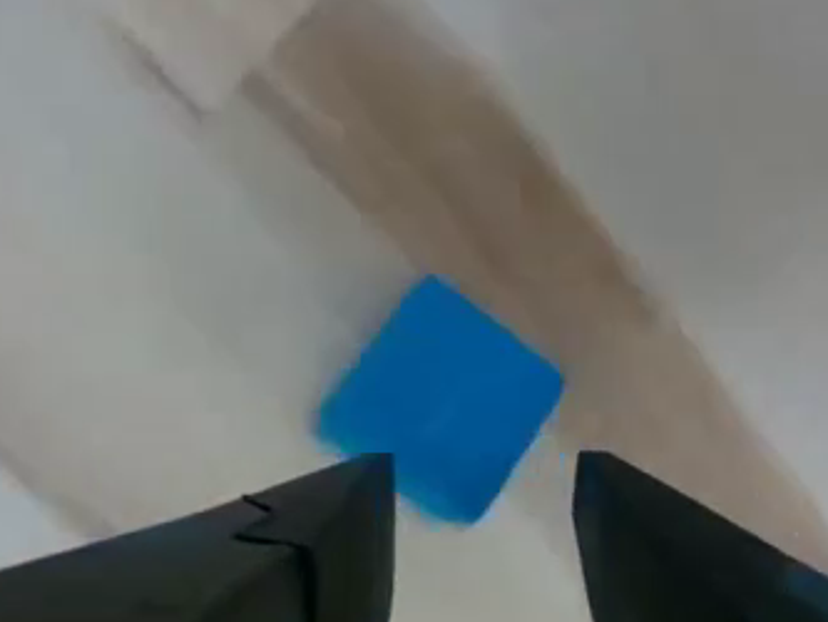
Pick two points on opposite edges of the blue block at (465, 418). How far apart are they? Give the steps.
Real span ≈ 3.3 cm
Endpoints: (363, 346), (522, 458)
Span in pixels = √((522 − 363)² + (458 − 346)²) = 194 px
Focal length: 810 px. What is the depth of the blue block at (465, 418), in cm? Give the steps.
Distance = focal length × real span / span in pixels = 810 × 3.3 / 194 = 13.8 cm
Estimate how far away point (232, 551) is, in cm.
6.7
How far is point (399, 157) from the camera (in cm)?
12.5
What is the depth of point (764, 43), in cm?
10.8
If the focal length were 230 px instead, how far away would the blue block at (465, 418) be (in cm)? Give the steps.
Distance = focal length × real span / span in pixels = 230 × 3.3 / 194 = 3.9 cm
